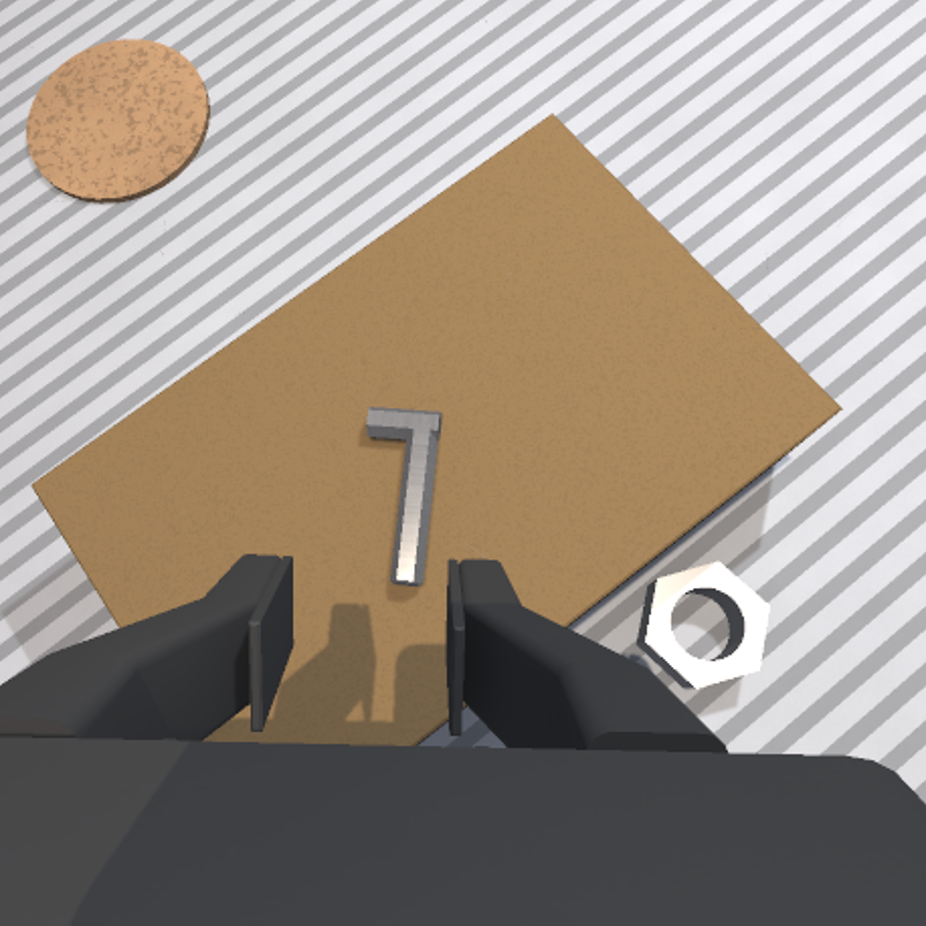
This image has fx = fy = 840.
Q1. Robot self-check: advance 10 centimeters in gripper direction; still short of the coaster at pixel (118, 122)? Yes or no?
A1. yes

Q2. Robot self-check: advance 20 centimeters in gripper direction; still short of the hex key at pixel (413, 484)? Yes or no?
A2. no

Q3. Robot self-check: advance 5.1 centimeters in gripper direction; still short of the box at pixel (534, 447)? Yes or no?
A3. yes

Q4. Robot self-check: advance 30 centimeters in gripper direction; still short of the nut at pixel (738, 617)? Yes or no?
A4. no

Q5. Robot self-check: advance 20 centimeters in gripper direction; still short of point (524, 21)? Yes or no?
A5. yes

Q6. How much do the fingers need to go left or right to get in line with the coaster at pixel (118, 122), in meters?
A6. left: 0.131 meters

